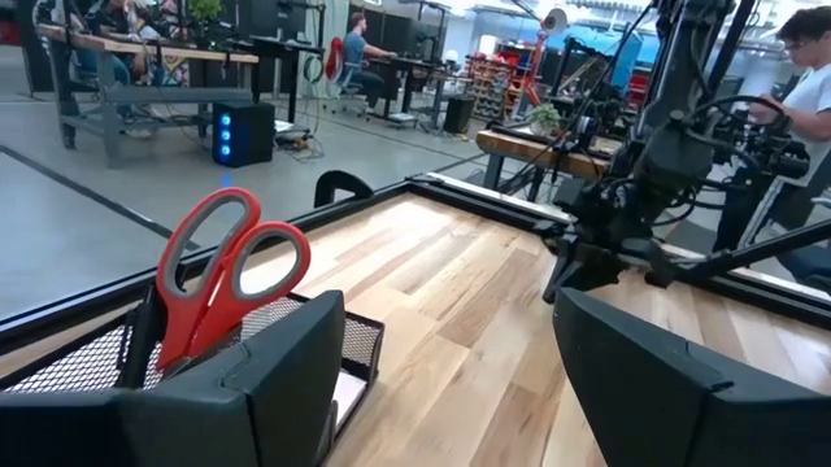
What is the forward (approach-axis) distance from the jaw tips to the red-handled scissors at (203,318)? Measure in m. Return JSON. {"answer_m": 0.096}
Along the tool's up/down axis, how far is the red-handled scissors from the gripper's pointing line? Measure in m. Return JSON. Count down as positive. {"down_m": 0.060}
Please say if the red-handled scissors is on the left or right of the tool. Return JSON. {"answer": "left"}
